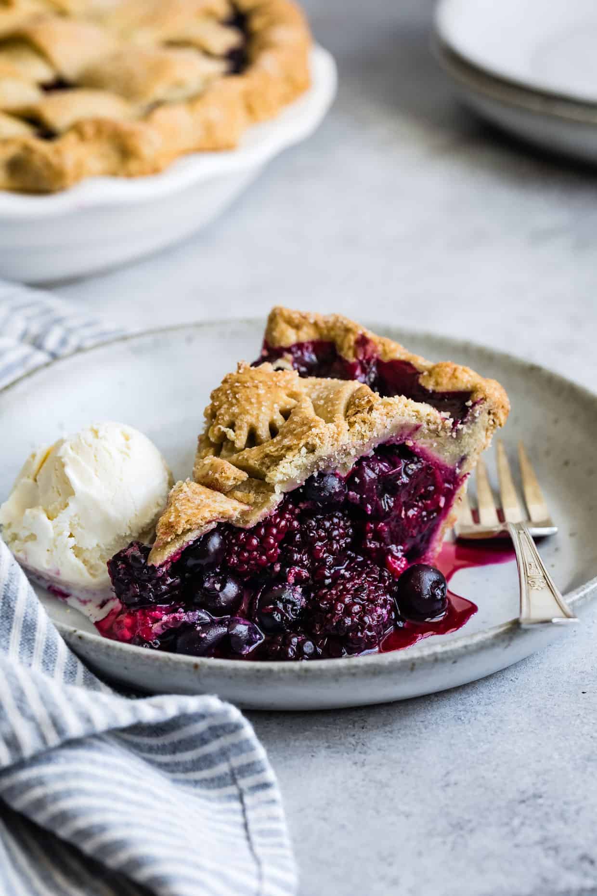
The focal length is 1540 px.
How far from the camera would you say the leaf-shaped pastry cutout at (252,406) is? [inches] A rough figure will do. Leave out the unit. 20
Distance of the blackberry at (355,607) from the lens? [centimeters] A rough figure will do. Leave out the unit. 48
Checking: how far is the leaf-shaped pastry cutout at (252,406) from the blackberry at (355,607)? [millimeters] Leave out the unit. 81
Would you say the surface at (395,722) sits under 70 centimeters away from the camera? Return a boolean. true
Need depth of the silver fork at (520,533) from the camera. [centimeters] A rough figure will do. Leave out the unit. 51
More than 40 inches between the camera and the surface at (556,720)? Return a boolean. false
